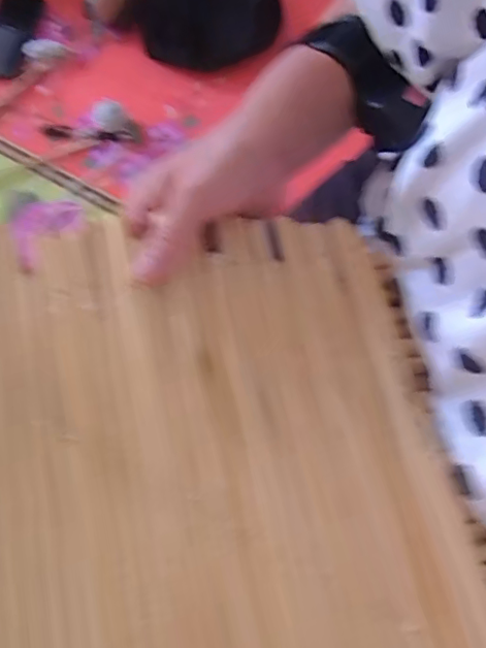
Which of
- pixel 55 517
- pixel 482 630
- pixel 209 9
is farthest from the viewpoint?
pixel 209 9

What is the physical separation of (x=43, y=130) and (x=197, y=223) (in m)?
0.634

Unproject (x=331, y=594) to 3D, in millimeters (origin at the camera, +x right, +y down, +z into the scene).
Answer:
(38, 115, 292)

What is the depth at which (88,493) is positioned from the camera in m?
0.283

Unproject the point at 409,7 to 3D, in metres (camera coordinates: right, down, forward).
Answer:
(0.086, -0.165, 0.283)

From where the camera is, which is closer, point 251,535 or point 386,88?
point 251,535

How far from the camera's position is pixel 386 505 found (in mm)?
308

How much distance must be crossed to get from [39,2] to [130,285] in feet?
2.637

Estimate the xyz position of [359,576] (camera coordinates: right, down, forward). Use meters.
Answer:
(0.051, 0.108, 0.297)

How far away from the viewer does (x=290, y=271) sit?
0.331 m

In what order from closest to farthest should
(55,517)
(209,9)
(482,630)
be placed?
(55,517) < (482,630) < (209,9)

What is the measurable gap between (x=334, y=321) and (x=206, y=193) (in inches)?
3.88

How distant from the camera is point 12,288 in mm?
293

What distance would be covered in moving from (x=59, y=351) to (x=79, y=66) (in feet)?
2.378

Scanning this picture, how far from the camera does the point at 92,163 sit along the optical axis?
0.823m

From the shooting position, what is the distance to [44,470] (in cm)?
28.1

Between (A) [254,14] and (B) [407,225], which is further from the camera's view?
(A) [254,14]

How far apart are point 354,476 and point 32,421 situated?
0.511 ft

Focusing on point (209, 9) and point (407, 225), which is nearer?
point (407, 225)

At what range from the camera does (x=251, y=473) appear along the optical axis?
29.8 centimetres

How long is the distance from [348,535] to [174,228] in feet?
0.548

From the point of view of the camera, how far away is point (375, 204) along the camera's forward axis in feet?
1.204

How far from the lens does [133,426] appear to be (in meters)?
0.292
